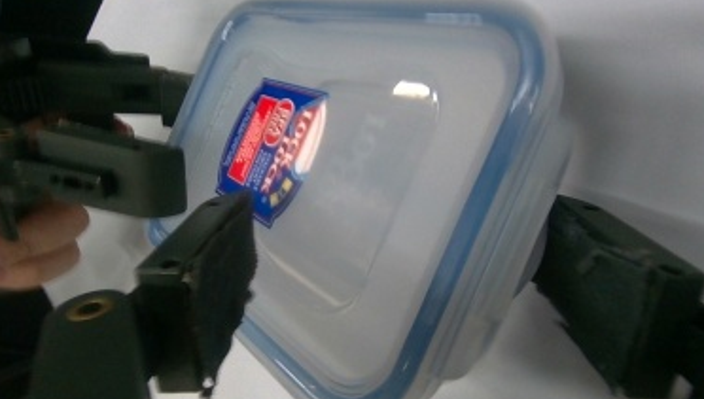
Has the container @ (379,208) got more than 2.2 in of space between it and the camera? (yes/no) yes
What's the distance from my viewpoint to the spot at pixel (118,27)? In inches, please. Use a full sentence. The range from the camera to the spot at pixel (118,27) is 15.0 in.
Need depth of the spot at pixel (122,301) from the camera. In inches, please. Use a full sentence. Measured from the camera, the spot at pixel (122,301) is 2.5 in away.
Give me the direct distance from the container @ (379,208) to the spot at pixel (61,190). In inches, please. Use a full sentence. The vector from the container @ (379,208) to the spot at pixel (61,190) has a length of 3.9 in.
